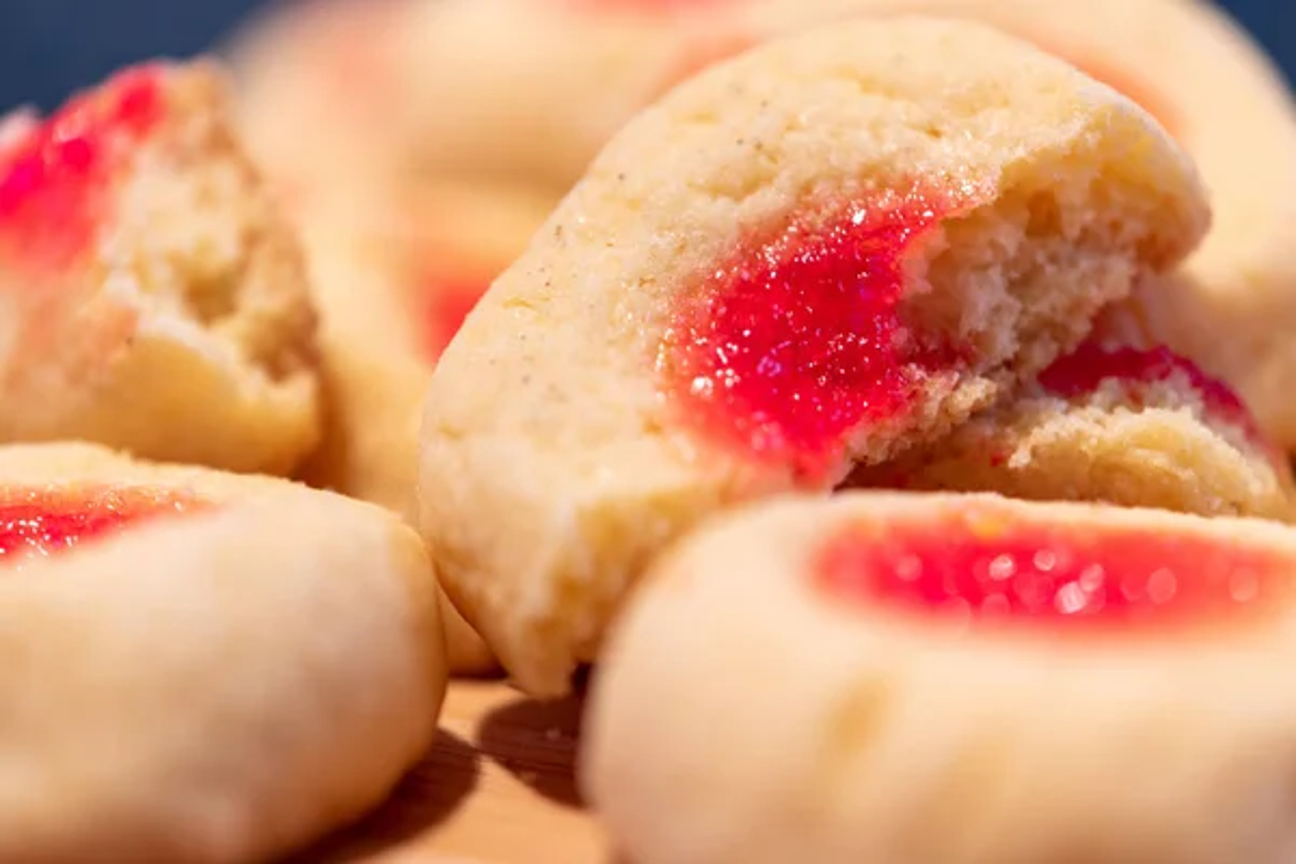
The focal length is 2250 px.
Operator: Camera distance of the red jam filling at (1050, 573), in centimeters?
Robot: 10.8 centimeters or so.
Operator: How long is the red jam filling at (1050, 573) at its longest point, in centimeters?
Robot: Roughly 2.2 centimeters at its longest.
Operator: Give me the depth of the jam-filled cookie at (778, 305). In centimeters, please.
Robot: 12.5 centimeters.
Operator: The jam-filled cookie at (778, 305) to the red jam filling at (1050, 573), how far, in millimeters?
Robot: Estimated: 25 millimeters.
